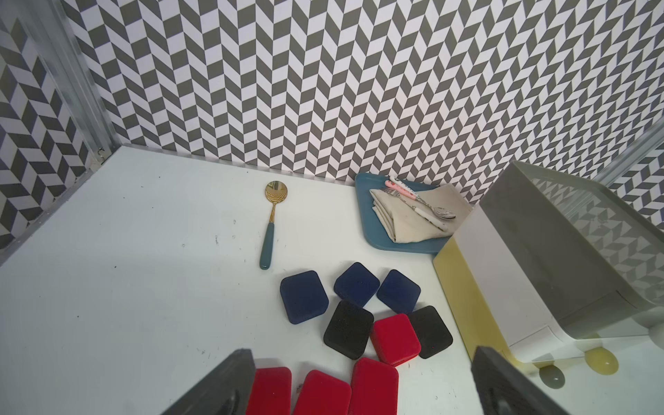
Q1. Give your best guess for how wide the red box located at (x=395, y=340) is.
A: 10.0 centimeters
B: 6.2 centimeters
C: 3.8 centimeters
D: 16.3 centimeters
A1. B

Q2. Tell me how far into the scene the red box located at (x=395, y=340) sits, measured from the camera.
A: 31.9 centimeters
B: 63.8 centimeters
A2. A

